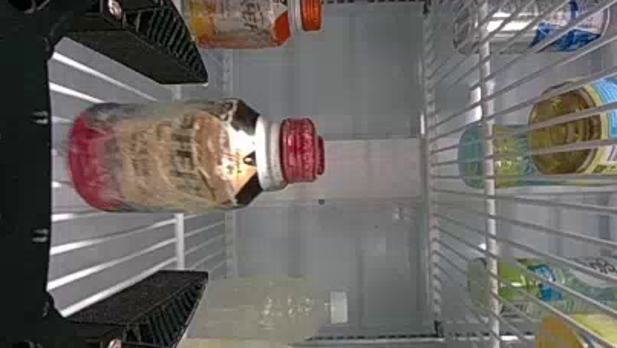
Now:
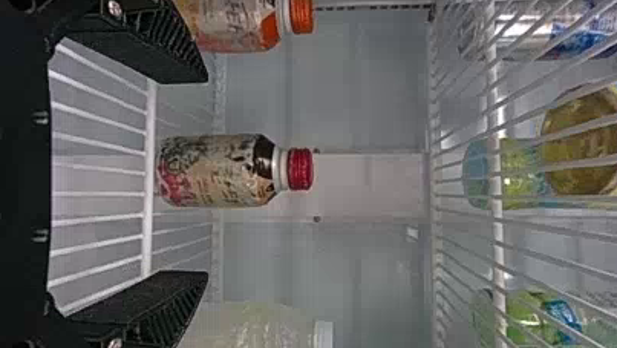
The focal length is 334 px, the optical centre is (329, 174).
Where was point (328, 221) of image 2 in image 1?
[332, 203]
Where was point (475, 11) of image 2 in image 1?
[470, 9]
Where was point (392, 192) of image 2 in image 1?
[391, 175]
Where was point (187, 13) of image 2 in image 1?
[205, 12]
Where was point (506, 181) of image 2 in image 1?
[497, 163]
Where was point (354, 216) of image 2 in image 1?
[357, 198]
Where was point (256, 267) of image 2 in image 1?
[267, 247]
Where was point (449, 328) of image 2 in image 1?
[445, 294]
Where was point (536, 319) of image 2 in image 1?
[523, 281]
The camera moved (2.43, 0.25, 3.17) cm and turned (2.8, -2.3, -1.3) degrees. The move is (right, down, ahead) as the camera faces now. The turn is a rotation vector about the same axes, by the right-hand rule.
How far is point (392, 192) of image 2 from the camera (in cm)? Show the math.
In image 1: (391, 175)
Lens distortion: small
With the camera's turn undone = (391, 175) rotated by (-2.8, 2.3, 1.3) degrees = (405, 193)
Parallax in x = 405 - 392 = 13 px
Pixels from centre = 405 - 329 = 76 px
Depth = (focal length * move right - pixels from centre * move ahead) / parallax = (334 * 2.43 - 76 * 3.17) / 13 = (811.62 - 240.92) / 13 = 570.7 / 13 = 43.9 cm
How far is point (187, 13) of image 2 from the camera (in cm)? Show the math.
In image 1: (205, 12)
Lens distortion: small
With the camera's turn undone = (205, 12) rotated by (-2.8, 2.3, 1.3) degrees = (226, 31)
Parallax in x = 226 - 187 = 39 px
Pixels from centre = 226 - 329 = -103 px
Depth = (focal length * move right - pixels from centre * move ahead) / parallax = (334 * 2.43 - (-103) * 3.17) / 39 = (811.62 - (-326.51)) / 39 = 1138.13 / 39 = 29.2 cm
